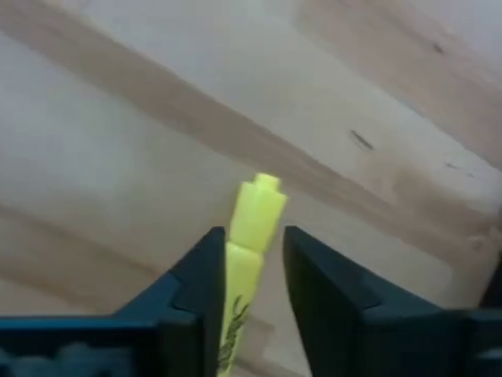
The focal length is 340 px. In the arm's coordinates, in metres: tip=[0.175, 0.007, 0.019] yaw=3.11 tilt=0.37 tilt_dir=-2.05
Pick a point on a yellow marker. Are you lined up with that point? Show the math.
Yellow marker: pixel (250, 226)
Where the gripper would land: (243, 230)
Offset right in the image ≈ 0.003 m
Offset up in the image ≈ 0.002 m
Image right, in the arm's axes = (cos(yaw), sin(yaw)) = (cos(3.11), sin(3.11)) = (-1.000, 0.032)
Image up, in the arm's axes = (-sin(yaw), cos(yaw)) = (-0.032, -1.000)
Move = offset right * image right + offset up * image up = 0.003 * (-1.000, 0.032) + 0.002 * (-0.032, -1.000) = (-0.003, -0.002) m
New position = tip + move = (0.175, 0.007) + (-0.003, -0.002) = (0.172, 0.005) m
Length of the move = sqrt((-0.003)^2 + (-0.002)^2) = 0.004 m
Lined up (within 0.02 m)? 0.004 < 0.02, so yes
